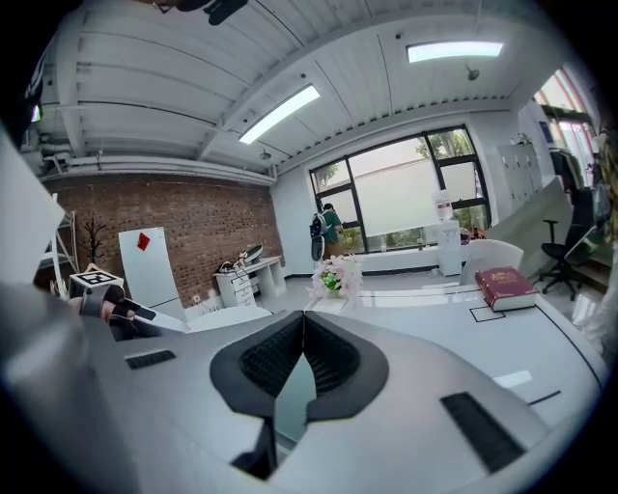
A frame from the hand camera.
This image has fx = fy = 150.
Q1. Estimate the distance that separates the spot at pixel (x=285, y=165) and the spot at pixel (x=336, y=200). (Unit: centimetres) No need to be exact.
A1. Estimated: 153 cm.

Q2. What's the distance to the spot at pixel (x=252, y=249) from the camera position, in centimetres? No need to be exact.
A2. It's roughly 252 cm from the lens.

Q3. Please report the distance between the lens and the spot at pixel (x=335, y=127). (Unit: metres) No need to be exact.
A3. It's about 2.31 m away.

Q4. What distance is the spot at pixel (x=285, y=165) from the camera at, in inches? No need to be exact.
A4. Around 130 in.

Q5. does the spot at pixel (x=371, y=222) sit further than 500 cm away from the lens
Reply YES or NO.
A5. NO

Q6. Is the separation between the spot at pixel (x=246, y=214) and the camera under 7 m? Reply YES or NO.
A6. YES

